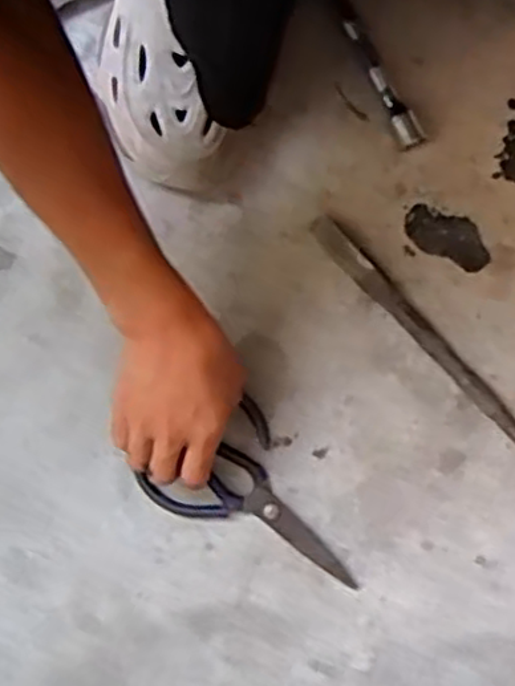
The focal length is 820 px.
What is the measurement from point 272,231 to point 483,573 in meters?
0.308

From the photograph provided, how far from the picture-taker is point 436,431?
0.660 metres

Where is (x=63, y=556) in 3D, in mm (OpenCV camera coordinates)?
(-150, 163, 631)

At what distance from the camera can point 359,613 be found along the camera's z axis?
64.6 cm

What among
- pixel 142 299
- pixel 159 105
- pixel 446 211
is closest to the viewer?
pixel 142 299

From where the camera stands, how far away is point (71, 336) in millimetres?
652

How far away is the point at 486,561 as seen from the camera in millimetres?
655

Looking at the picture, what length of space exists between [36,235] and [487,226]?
36.5 centimetres

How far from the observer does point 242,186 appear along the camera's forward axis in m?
0.654

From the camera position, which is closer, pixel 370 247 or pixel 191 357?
pixel 191 357

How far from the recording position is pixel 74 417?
644 mm

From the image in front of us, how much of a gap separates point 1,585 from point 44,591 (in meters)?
0.032

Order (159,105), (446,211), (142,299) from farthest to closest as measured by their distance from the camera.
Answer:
(446,211), (159,105), (142,299)

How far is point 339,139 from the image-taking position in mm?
678

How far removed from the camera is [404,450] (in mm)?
658

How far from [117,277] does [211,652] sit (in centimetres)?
30.7

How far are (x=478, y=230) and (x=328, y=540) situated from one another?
0.896 ft

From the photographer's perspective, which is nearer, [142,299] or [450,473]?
[142,299]

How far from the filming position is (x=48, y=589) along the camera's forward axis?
0.627 m

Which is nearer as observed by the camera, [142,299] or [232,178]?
[142,299]

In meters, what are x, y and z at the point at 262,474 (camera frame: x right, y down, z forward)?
(0.002, 0.101, 0.645)

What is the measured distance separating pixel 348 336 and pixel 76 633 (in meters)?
0.310

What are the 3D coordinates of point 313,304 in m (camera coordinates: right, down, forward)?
(0.044, -0.032, 0.662)
